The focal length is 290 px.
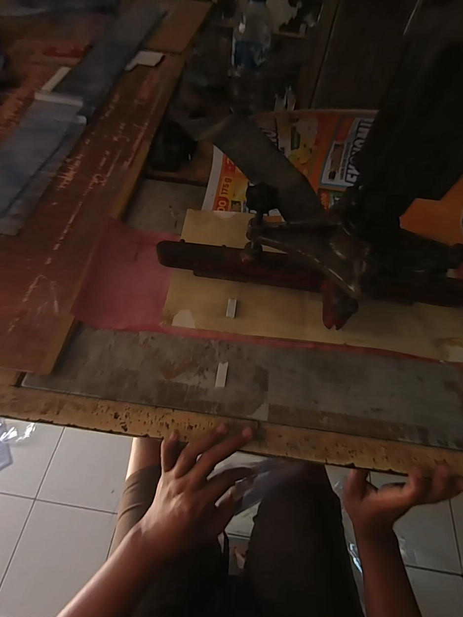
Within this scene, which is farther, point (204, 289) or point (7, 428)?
point (7, 428)

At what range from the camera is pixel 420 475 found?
13.00 inches

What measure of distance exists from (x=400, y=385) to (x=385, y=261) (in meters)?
0.205

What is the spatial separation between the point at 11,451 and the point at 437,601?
163.4 cm

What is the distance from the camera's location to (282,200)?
37.0 centimetres

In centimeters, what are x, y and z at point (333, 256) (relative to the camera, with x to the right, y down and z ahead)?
(11.8, -5.9, 33.5)

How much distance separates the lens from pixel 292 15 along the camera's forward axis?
118.4cm

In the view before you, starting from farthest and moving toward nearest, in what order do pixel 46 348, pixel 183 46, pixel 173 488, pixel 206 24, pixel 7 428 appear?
pixel 7 428, pixel 206 24, pixel 183 46, pixel 46 348, pixel 173 488

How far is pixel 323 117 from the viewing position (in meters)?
0.458

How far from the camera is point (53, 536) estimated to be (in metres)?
1.071

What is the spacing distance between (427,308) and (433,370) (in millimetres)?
99

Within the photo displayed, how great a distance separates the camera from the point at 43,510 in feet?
3.490

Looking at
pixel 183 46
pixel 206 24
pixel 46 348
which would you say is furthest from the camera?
pixel 206 24

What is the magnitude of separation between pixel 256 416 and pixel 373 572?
0.282 m

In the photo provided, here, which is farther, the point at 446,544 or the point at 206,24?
the point at 446,544

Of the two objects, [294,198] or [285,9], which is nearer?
[294,198]

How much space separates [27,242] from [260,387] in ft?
1.343

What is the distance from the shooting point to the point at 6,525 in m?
1.012

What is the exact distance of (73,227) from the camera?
466mm

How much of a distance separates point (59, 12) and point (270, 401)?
4.126 ft

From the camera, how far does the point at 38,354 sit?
0.369m

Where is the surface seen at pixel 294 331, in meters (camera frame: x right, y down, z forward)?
(0.088, 0.032, 0.410)

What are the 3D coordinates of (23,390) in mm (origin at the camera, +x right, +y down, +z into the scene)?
(-257, 101, 359)
